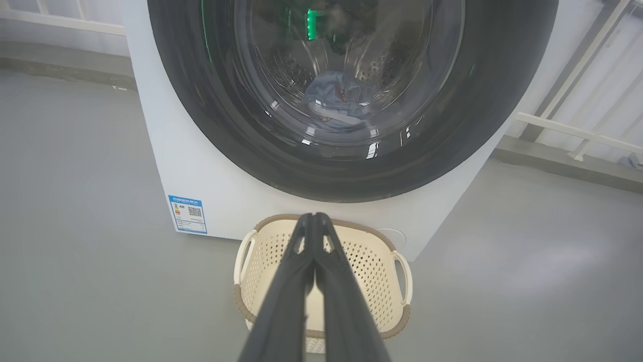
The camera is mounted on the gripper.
[request] How far is the point at (418, 207) from me, looking through this camera?
[reply] Estimated at 517 millimeters.
[request] distance from camera to the point at (428, 101)?
[reply] Maybe 361 millimeters.
[request] So how far away from us is the point at (125, 118) in this picture?
[reply] 929 millimeters, roughly.
[request] Looking at this photo, is the point at (491, 201) farther from the camera than the point at (494, 231)? Yes or no?
[reply] Yes
[request] What's the depth to the point at (402, 135)?
[reply] I'd say 393 millimeters.
